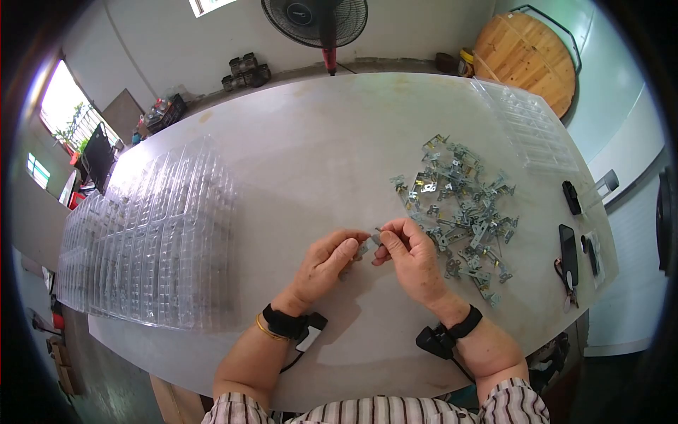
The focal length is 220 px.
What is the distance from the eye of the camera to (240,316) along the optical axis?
0.359 m

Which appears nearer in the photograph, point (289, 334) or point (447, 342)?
point (447, 342)

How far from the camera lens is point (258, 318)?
1.008ft

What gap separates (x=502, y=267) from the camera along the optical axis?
354 mm

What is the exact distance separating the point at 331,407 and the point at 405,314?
206mm

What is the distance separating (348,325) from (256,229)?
0.869ft

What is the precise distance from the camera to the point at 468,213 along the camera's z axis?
1.332 feet

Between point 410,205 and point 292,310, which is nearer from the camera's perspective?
point 292,310

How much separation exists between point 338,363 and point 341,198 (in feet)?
1.049

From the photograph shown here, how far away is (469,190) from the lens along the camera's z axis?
0.428m

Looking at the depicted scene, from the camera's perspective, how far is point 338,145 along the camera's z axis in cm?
50.5

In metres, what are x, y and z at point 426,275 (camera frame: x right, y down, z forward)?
(0.113, 0.075, 0.273)

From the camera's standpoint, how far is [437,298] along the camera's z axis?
26.7 centimetres

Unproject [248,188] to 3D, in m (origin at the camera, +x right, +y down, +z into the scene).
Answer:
(-0.222, -0.073, 0.475)

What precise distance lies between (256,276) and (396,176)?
34.6cm

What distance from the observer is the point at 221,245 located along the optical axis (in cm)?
35.9

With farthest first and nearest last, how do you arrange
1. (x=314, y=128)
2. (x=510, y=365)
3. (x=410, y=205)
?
(x=314, y=128) > (x=410, y=205) > (x=510, y=365)

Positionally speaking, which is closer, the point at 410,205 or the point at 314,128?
the point at 410,205

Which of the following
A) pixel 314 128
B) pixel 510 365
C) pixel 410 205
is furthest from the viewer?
pixel 314 128

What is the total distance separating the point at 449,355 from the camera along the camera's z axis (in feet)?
0.906

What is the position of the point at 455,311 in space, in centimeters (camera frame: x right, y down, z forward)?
(16.1, 13.0, 26.1)

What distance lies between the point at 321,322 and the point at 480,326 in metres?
0.255

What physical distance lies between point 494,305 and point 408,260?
0.225 m
